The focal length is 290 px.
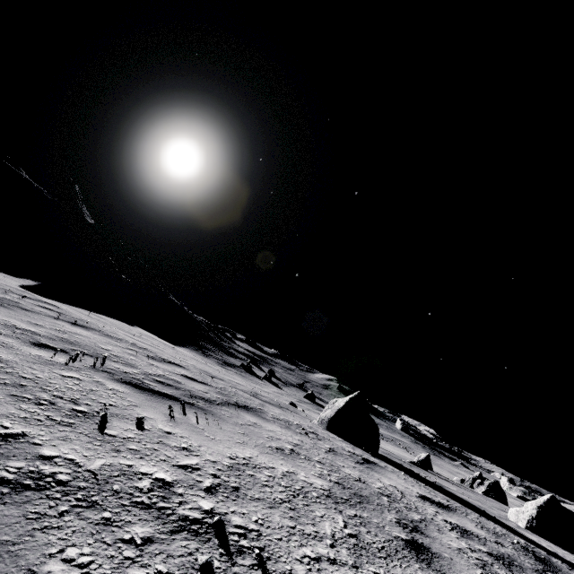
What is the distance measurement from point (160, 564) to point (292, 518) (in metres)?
0.92

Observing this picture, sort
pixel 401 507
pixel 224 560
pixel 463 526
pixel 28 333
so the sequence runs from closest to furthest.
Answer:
pixel 224 560, pixel 401 507, pixel 463 526, pixel 28 333

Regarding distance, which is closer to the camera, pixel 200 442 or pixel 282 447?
pixel 200 442

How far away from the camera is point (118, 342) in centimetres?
591

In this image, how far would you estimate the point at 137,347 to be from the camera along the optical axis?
20.4 ft

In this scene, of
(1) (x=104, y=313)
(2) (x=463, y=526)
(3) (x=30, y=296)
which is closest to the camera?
(2) (x=463, y=526)

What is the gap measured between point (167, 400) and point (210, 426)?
661mm

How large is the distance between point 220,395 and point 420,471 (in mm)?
7168

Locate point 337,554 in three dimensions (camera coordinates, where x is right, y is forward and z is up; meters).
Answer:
(0.27, 1.52, -1.42)

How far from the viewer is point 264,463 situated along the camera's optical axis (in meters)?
2.45

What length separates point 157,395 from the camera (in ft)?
10.7

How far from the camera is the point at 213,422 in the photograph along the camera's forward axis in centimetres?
305

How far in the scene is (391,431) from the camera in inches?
2707

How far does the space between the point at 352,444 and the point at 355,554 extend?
5.37 meters

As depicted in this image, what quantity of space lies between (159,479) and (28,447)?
64 cm

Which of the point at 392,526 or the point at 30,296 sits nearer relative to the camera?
the point at 392,526

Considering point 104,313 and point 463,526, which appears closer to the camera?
point 463,526

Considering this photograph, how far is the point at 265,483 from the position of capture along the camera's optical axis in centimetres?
203

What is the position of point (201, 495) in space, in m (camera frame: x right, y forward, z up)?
(-0.46, 1.55, -1.13)

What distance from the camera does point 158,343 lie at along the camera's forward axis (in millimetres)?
11367

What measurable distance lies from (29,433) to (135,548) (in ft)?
3.04

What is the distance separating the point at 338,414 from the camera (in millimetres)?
7223

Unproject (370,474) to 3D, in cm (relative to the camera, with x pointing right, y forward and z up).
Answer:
(110, 378, -247)
